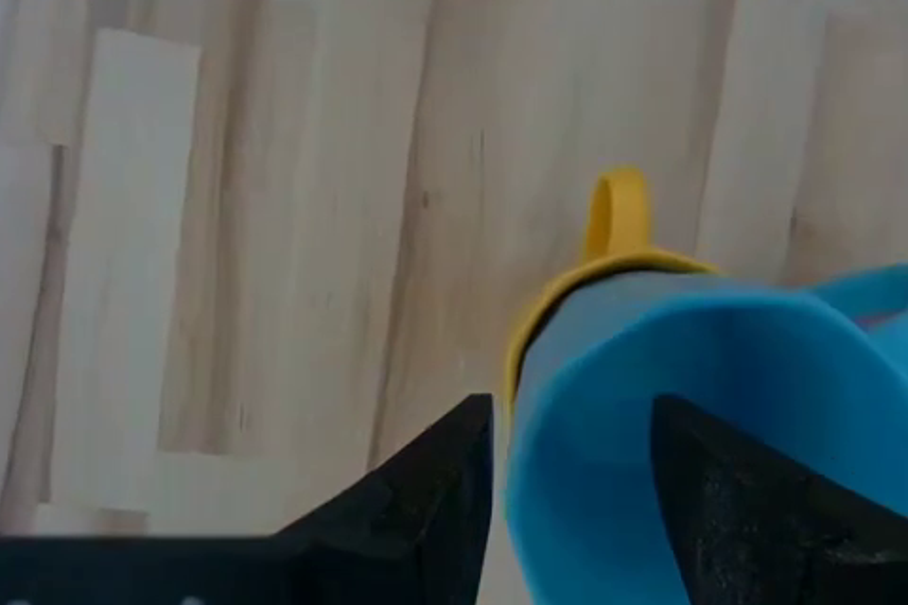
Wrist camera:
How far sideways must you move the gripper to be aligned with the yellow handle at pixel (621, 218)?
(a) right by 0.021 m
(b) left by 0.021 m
a
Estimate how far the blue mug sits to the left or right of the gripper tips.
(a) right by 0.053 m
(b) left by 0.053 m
a
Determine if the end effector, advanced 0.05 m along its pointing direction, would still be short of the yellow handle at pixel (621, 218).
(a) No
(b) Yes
b
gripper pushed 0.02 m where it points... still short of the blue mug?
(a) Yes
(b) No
a
